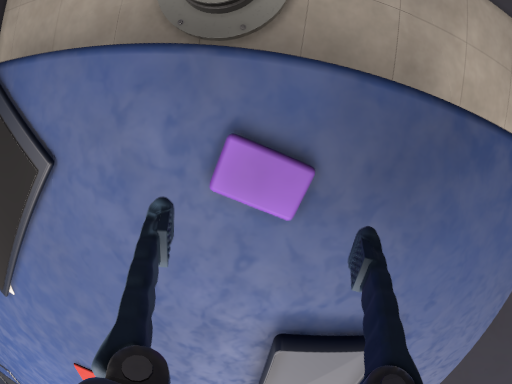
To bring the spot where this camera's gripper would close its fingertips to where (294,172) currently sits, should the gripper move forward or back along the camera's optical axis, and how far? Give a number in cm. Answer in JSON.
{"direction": "forward", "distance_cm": 6.3}

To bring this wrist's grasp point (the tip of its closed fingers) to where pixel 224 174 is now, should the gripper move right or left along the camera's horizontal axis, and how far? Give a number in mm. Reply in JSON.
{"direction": "left", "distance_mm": 36}

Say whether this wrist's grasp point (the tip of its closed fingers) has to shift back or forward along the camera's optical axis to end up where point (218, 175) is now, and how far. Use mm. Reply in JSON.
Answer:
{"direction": "forward", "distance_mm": 66}

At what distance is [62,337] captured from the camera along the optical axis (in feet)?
1.245

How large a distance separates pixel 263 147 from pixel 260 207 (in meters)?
0.058

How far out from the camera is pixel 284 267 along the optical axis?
11.38 inches

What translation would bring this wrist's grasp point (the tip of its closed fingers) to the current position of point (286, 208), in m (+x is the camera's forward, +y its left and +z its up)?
(0.075, -0.023, 0.012)

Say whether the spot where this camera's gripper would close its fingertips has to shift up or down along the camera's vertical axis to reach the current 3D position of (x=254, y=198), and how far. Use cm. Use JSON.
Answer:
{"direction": "up", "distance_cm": 2.2}

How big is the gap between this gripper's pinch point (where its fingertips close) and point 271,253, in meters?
0.116

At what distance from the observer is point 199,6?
75.5 cm

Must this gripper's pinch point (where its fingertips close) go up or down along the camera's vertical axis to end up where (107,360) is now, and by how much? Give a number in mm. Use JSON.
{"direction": "down", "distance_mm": 22}

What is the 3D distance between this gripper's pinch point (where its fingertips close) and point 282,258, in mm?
122

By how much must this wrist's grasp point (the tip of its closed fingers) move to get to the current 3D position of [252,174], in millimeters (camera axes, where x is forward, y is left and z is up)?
(65, 9, 44)

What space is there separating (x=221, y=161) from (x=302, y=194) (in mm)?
83

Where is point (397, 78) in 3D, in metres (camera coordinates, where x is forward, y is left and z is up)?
(0.903, -0.592, 0.475)

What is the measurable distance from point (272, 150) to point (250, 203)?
5.5 cm

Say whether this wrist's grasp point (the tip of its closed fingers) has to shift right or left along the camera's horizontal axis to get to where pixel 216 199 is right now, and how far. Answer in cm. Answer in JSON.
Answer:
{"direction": "left", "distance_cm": 4.7}

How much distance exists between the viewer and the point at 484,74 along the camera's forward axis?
845 millimetres

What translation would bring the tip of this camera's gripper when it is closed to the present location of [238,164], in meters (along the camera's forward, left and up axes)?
(0.062, 0.022, 0.053)

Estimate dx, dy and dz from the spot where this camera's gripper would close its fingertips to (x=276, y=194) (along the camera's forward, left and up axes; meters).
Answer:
(0.071, -0.013, 0.026)
